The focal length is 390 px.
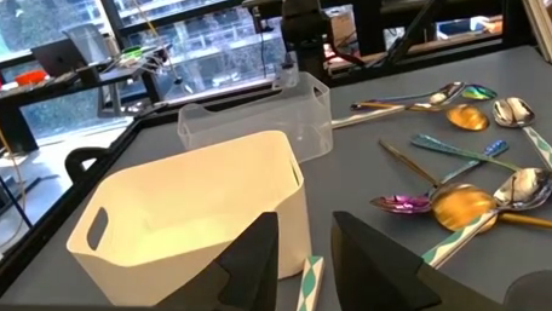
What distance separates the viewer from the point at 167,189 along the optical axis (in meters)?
0.422

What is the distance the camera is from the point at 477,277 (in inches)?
11.26

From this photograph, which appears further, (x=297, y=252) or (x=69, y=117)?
(x=69, y=117)

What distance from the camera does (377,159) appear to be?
0.471m

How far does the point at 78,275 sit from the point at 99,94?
2.830 m

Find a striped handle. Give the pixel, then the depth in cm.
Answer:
(306, 293), 29.4 cm

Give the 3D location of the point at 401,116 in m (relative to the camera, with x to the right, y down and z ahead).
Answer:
(0.178, -0.055, 0.563)

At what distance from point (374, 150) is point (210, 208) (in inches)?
8.41

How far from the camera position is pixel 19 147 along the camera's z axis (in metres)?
3.533

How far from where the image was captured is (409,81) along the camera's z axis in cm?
67.5

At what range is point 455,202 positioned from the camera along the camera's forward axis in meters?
0.342

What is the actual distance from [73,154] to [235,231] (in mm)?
390

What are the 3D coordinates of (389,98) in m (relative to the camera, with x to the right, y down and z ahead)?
(0.178, -0.090, 0.623)

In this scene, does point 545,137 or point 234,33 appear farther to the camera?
point 234,33

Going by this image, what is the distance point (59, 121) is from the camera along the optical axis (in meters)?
3.526

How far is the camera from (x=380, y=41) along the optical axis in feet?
3.411

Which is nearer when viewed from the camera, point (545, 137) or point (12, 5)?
point (545, 137)

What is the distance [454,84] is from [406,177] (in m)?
0.237
